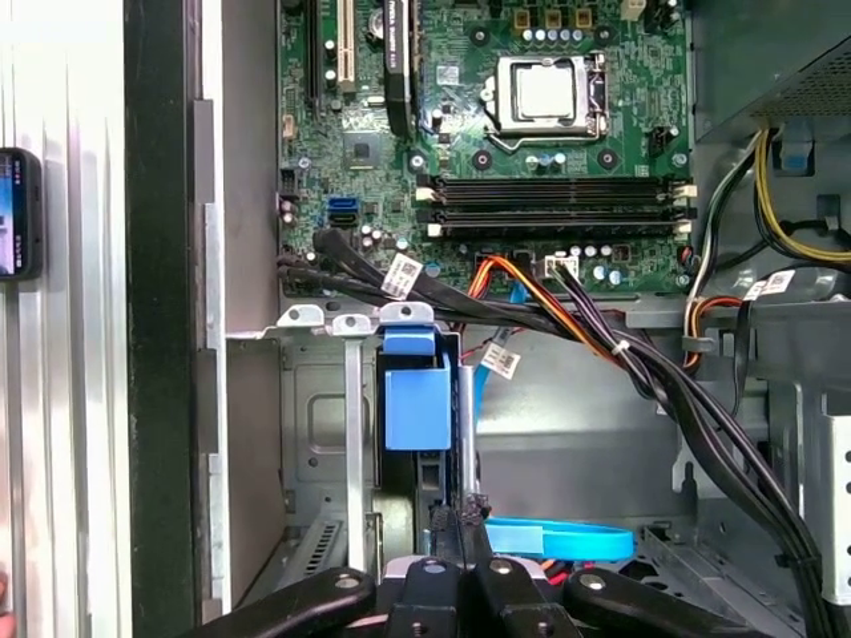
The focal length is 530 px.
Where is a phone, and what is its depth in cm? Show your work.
Position in the image: (21, 209)
Opposite edges: (21, 149), (21, 279)
Size in pixels = 279 − 149 = 130 px
Real size ≈ 7.8 cm
Depth = focal length × real size ÷ size in pixels = 530 × 7.8 ÷ 130 = 31.8 cm
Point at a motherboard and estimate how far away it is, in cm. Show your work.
Position in the image: (456, 132)
Opposite edges: (279, 146), (689, 146)
Size in pixels = 689 − 279 = 410 px
Real size ≈ 24.5 cm
Depth = focal length × real size ÷ size in pixels = 530 × 24.5 ÷ 410 = 31.7 cm
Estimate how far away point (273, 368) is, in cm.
30.6
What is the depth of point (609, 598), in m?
0.103
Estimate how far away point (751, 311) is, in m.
0.251
